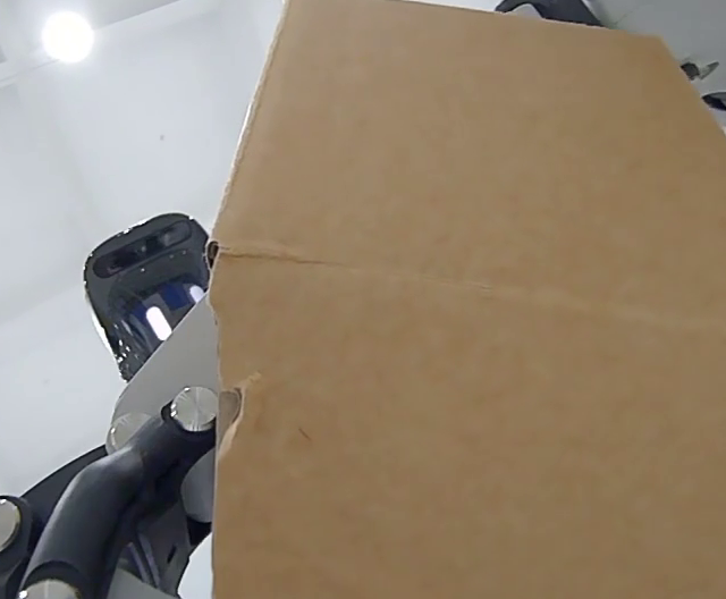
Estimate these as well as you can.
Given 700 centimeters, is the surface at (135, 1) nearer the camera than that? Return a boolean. True
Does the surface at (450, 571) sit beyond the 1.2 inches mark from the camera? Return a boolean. True
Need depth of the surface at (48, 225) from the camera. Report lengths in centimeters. 365.0 centimeters.
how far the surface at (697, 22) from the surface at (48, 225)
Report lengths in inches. 169.0 inches.
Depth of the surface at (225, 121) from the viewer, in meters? 3.877 meters.
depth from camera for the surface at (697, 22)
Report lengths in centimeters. 14.2 centimeters.
